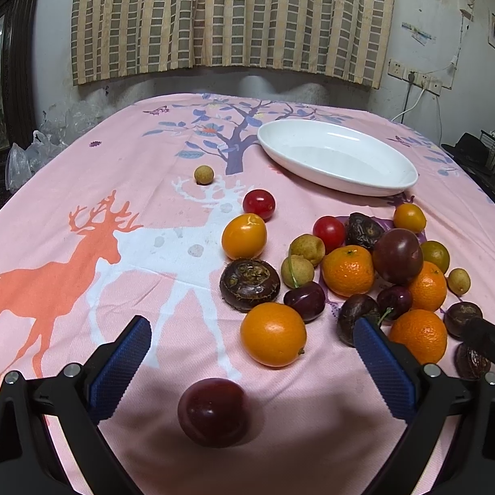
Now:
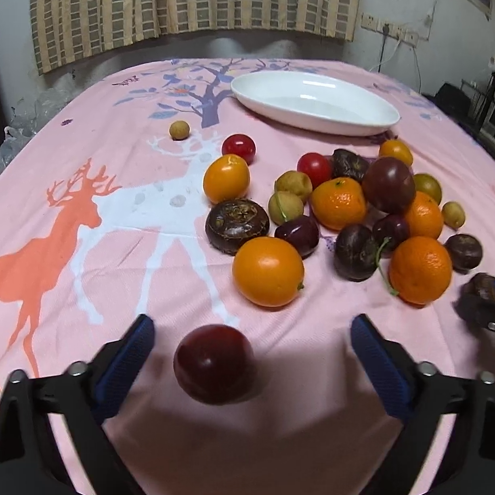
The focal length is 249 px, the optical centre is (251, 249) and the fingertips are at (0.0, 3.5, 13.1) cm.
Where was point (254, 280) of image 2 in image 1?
[259, 342]
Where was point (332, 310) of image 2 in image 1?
[329, 373]
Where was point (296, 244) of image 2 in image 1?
[302, 311]
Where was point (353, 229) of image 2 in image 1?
[358, 300]
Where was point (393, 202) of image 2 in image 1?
[400, 276]
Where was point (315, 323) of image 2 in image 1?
[311, 383]
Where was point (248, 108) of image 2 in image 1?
[272, 159]
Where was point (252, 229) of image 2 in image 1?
[263, 292]
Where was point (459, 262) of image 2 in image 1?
[457, 331]
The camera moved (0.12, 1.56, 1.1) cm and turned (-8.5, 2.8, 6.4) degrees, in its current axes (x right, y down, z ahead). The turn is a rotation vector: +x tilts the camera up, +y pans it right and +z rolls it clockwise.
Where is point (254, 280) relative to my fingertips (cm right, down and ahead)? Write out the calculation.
Same point in image 1: (259, 342)
Lens distortion: too large to triangulate
Estimated depth ≈ 12.3 cm
Right of the camera = (x - centre x) × depth / focal length = (254 - 251) × 12.3 / 249 = 0.1 cm
Down from the camera = (y - centre y) × depth / focal length = (280 - 249) × 12.3 / 249 = 1.5 cm
From the fingertips = (right, down, depth) - fingertips = (0.1, 1.5, 12.3) - (0.0, 3.5, 13.1) = (0.1, -2.0, -0.8) cm
Between the fingers? no
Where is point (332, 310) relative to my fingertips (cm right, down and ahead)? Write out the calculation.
Same point in image 1: (329, 373)
Lens distortion: too large to triangulate
Estimated depth ≈ 13.7 cm
Right of the camera ≈ 4.8 cm
Down from the camera ≈ 3.6 cm
From the fingertips = (right, down, depth) - fingertips = (4.8, 3.6, 13.7) - (0.0, 3.5, 13.1) = (4.8, 0.1, 0.6) cm
Between the fingers? maybe
